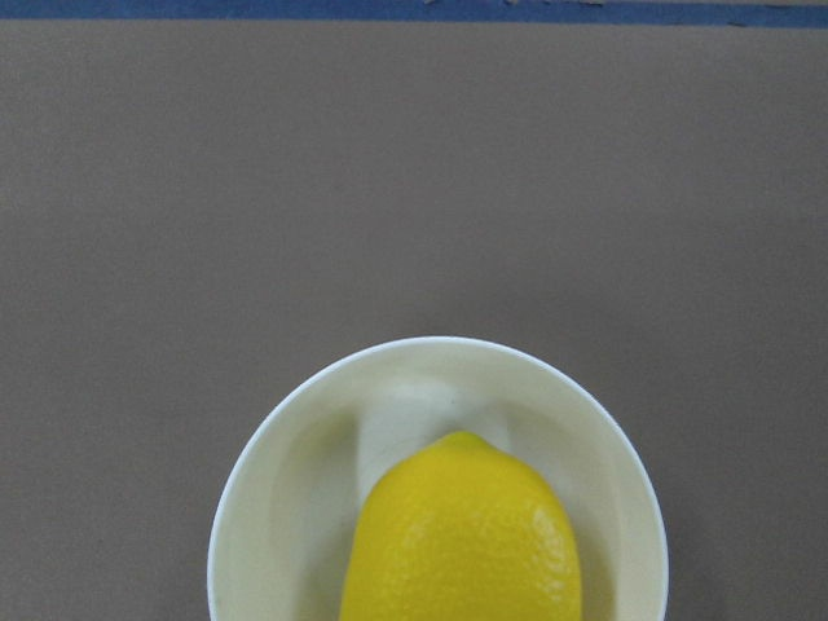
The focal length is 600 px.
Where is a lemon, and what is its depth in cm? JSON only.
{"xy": [463, 537], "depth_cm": 15.4}
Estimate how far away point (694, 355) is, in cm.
21.2
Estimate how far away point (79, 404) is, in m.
0.209
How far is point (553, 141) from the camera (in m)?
0.223
